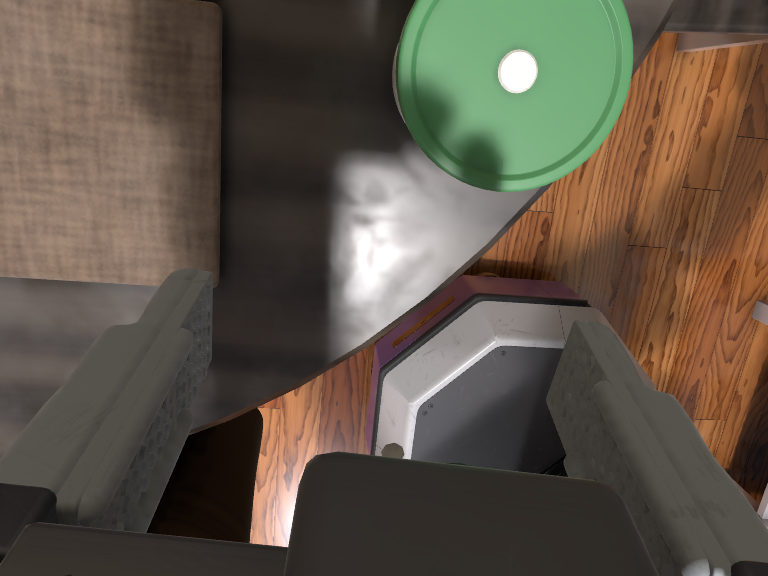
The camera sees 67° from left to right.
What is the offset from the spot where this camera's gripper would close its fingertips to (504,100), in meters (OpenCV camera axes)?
(0.047, -0.089, 0.072)

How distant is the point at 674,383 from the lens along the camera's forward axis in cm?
126.2

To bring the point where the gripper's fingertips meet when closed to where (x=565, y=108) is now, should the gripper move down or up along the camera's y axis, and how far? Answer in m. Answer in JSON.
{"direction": "up", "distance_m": 0.087}

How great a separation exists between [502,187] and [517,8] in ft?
0.222

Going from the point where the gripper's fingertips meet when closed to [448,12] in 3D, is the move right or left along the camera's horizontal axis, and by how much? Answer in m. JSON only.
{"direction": "right", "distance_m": 0.023}

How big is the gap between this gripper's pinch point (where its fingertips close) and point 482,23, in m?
0.136

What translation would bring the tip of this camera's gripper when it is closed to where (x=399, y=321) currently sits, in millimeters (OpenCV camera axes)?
(8, 6, 183)

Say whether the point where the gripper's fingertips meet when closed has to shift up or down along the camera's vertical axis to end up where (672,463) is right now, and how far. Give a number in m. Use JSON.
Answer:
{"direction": "down", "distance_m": 0.019}

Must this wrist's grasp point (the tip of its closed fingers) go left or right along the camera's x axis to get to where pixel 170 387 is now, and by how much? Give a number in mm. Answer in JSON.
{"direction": "left", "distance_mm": 43}

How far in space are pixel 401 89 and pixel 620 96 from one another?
0.089m

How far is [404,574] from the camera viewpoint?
0.145 feet

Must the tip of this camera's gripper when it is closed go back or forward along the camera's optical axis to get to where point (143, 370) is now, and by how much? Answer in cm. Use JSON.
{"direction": "back", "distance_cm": 4.8}

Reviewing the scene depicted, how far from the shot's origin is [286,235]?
313 mm

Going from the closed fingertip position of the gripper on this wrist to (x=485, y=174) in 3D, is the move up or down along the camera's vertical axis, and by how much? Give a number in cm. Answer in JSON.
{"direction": "up", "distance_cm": 6.1}

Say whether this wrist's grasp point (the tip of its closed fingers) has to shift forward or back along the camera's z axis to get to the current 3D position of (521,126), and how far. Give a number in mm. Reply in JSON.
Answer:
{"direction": "forward", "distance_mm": 76}

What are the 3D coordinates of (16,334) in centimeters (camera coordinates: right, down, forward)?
(-20.1, 2.5, 31.6)

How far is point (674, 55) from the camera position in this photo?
40.88 inches

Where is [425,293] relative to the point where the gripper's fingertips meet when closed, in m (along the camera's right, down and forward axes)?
(0.022, -0.011, 0.174)

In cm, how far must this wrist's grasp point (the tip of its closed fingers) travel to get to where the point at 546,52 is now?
14.1

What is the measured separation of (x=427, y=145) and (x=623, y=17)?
8.9 cm
